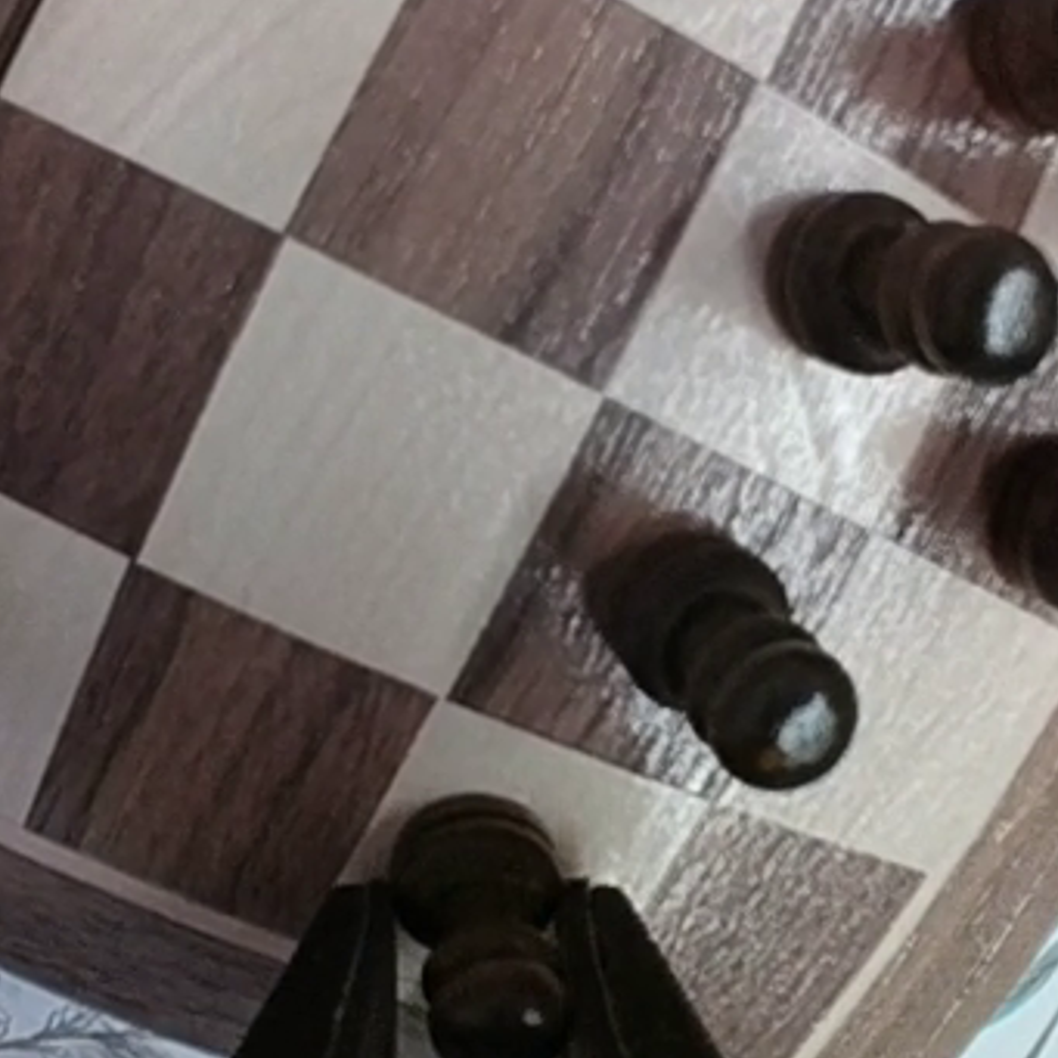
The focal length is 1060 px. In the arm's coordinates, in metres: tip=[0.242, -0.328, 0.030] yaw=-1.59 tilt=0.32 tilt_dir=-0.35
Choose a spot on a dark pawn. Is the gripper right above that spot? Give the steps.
Dark pawn: pixel (479, 873)
Where the gripper would land: (478, 926)
Offset right in the image: about -0.001 m
Offset up in the image: about 0.012 m
Image right, in the arm's axes = (cos(yaw), sin(yaw)) = (cos(-1.59), sin(-1.59)) = (-0.019, -1.000)
Image up, in the arm's axes = (-sin(yaw), cos(yaw)) = (1.000, -0.019)
Move = offset right * image right + offset up * image up = -0.001 * (-0.019, -1.000) + 0.012 * (1.000, -0.019) = (0.012, 0.001) m
Target = tip + move = (0.242, -0.328) + (0.012, 0.001) = (0.254, -0.327) m
Length of the move = sqrt(0.012^2 + 0.001^2) = 0.012 m
Lined up (within 0.02 m)? 0.012 < 0.02, so yes
